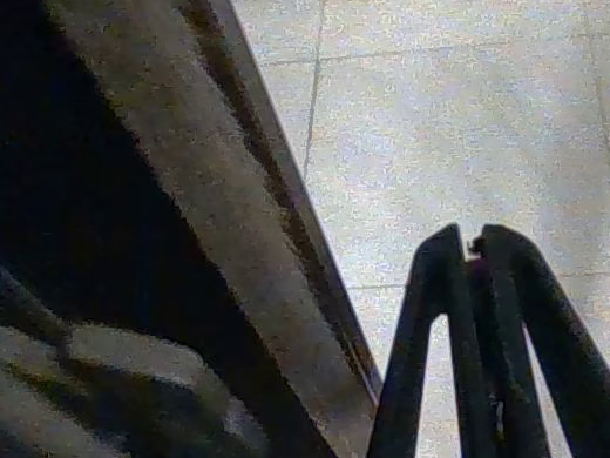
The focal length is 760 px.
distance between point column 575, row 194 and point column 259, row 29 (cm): 76
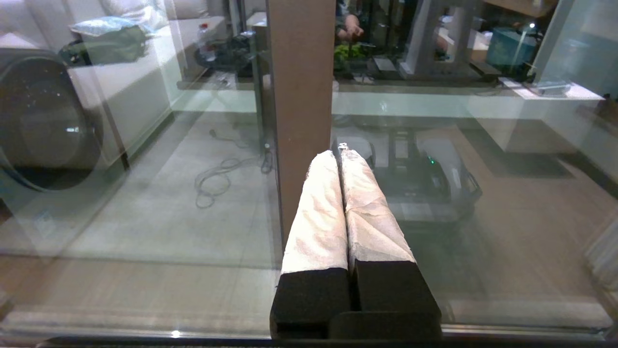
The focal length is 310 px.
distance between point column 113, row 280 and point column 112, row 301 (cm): 9
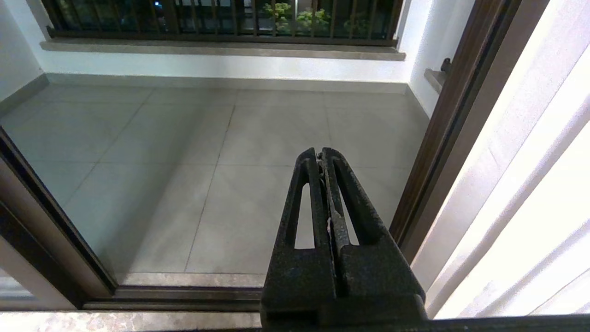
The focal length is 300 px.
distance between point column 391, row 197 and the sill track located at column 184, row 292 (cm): 86
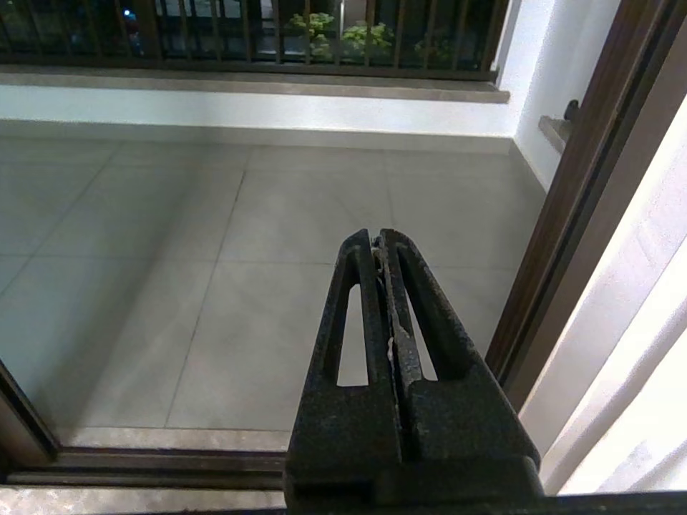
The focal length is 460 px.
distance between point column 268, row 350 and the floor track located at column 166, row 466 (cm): 33
